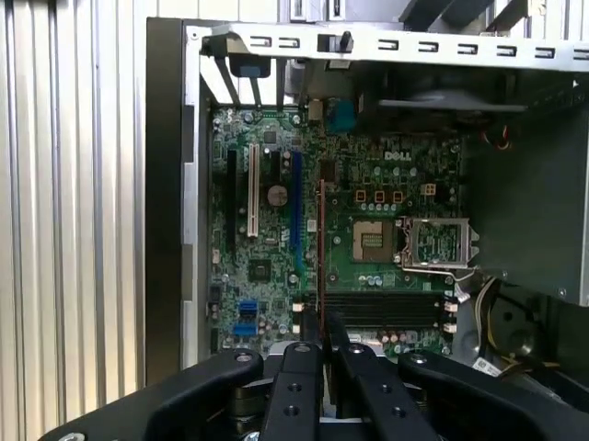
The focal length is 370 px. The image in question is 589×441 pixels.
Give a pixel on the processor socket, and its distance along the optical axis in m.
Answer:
[377, 241], 0.362 m

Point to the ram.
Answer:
(321, 243)

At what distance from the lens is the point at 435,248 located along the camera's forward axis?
0.365m

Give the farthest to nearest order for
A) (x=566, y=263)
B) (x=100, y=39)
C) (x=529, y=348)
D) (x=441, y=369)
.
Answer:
(x=529, y=348), (x=100, y=39), (x=566, y=263), (x=441, y=369)

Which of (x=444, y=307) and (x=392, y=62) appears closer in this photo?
(x=392, y=62)

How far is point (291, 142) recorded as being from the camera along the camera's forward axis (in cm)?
35.3

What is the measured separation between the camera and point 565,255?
0.776 feet

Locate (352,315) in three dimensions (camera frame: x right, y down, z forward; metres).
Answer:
(0.056, 0.090, 0.360)

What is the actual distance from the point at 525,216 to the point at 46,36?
0.457 meters

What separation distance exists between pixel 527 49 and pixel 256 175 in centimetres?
22.3

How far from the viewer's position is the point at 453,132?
29.3 centimetres

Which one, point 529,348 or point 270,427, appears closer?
point 270,427

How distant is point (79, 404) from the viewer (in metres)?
0.370

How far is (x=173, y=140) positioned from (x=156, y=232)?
51 millimetres

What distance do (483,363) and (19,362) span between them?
1.549 feet

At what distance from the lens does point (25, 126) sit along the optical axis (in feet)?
1.158

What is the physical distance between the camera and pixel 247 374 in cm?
10.3

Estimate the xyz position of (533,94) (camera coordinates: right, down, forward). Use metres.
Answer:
(0.164, -0.090, 0.247)

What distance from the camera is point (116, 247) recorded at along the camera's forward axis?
0.364 m
